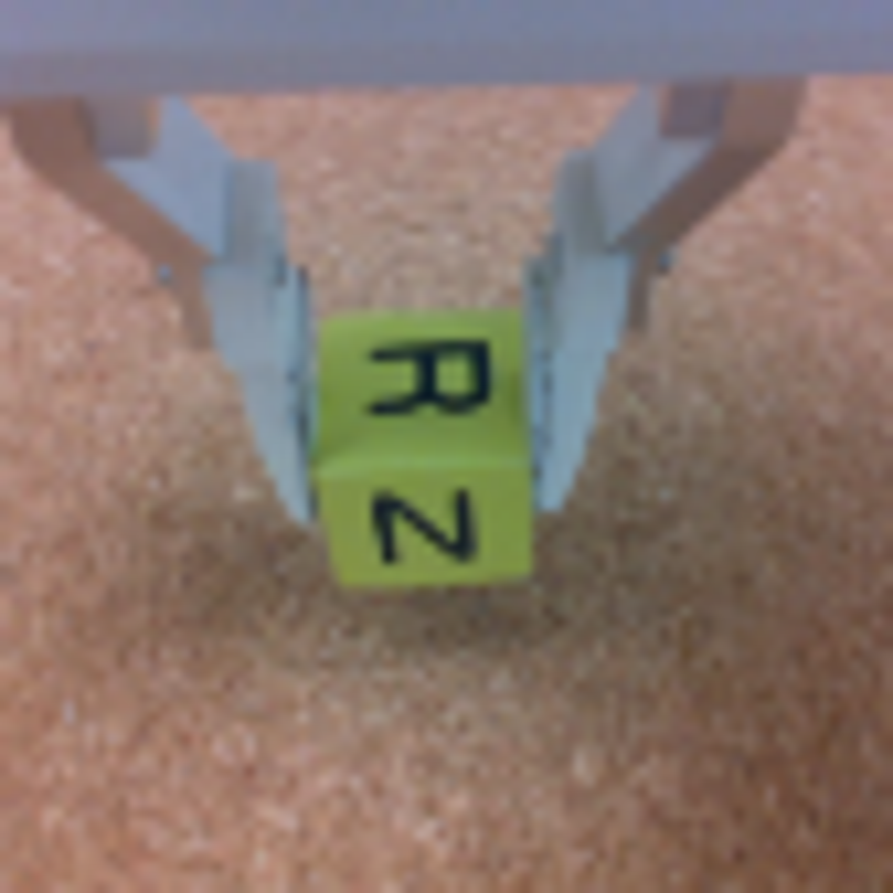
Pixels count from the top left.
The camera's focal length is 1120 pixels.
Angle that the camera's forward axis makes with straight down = 36 degrees
